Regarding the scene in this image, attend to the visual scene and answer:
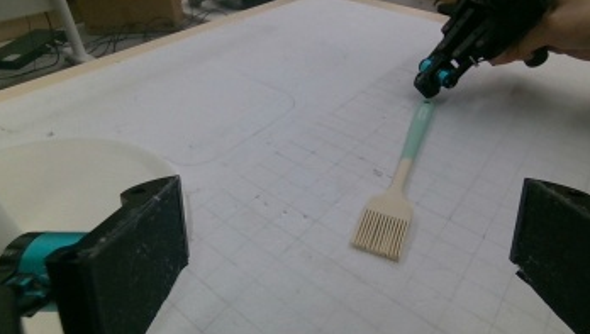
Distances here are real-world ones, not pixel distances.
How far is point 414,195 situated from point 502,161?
0.309 ft

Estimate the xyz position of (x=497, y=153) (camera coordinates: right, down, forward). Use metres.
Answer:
(0.174, -0.012, 0.307)

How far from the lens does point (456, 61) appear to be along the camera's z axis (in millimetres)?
348

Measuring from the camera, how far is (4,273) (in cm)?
6.8

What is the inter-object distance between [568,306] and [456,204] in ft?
0.636

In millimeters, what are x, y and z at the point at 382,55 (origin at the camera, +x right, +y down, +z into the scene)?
(111, -142, 464)

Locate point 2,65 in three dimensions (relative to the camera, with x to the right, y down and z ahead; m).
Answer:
(-1.401, -0.488, 1.831)

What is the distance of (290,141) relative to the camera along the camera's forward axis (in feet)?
1.047

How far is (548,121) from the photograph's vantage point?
0.348 m

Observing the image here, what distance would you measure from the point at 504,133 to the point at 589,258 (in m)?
0.297

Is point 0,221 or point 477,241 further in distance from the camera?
point 477,241

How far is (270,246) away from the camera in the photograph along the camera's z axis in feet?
0.759

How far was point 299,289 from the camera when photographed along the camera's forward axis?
20.8 centimetres

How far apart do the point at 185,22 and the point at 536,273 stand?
249.1 cm

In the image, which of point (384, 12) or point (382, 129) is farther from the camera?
point (384, 12)

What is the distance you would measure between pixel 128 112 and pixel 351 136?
21.1 cm

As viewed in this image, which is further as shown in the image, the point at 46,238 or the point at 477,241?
the point at 477,241

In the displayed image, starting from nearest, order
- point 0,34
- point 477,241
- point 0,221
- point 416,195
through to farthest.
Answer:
point 0,221 → point 477,241 → point 416,195 → point 0,34

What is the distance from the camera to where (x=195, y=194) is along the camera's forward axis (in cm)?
26.9

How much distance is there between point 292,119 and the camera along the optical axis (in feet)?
1.136

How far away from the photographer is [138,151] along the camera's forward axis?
290mm

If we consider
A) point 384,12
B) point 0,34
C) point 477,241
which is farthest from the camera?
point 0,34

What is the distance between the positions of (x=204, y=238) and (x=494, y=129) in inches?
10.81
